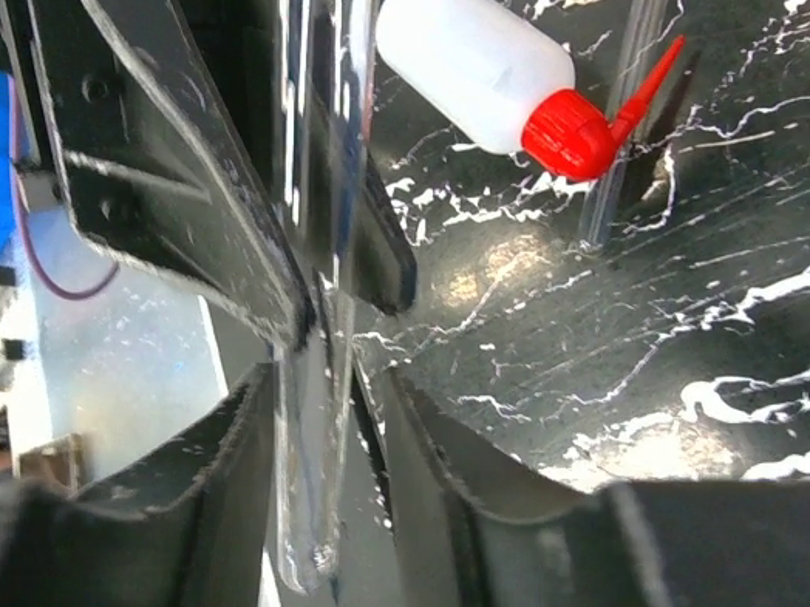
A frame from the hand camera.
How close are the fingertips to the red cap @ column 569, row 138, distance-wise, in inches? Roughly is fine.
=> 7 in
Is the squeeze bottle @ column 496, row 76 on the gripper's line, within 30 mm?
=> nope
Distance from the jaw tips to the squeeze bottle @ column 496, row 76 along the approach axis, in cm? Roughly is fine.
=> 18 cm
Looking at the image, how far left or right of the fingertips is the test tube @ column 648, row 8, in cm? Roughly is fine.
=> 15 cm to the right
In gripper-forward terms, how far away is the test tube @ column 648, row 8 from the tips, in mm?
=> 210 mm
